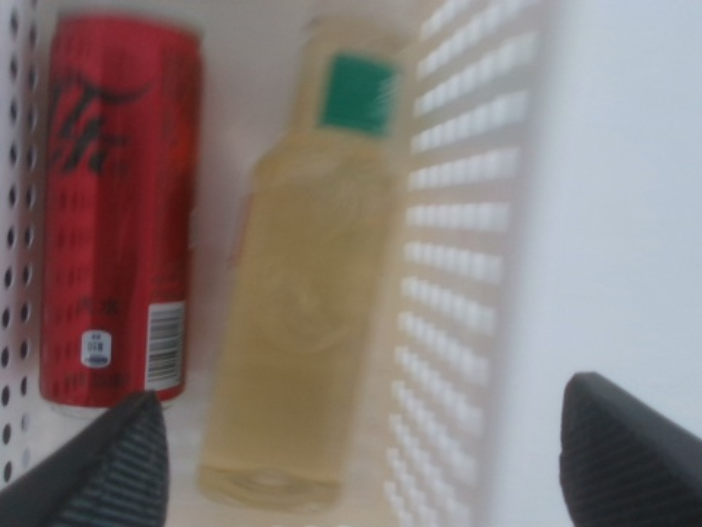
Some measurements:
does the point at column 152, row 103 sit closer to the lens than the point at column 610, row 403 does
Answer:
no
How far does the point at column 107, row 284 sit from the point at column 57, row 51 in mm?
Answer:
I get 82 millimeters.
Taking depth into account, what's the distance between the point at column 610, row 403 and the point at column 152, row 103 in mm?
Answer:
About 185 millimeters, straight-line.
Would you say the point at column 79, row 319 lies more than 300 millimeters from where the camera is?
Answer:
no
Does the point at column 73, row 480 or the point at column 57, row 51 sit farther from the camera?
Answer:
The point at column 57, row 51 lies farther out.
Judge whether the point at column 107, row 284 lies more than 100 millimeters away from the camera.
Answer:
yes
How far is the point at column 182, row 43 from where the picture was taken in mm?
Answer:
It's about 237 millimeters away.
